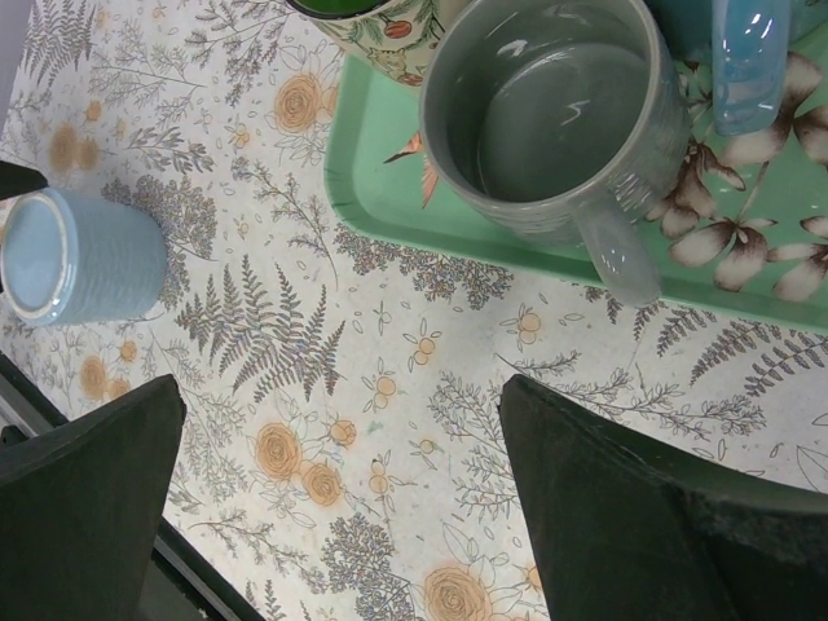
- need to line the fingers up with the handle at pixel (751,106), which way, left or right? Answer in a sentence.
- Relative to the gripper, the handle at pixel (751,106) is on the right.
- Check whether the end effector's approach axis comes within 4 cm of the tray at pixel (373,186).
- nope
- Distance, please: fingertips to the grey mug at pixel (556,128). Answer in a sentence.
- The separation between the fingertips and the grey mug at pixel (556,128) measures 20.6 cm.
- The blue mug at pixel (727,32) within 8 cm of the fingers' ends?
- nope
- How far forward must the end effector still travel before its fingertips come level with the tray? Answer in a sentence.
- Along where the gripper points, the separation between its tips and the tray is 19.9 cm.
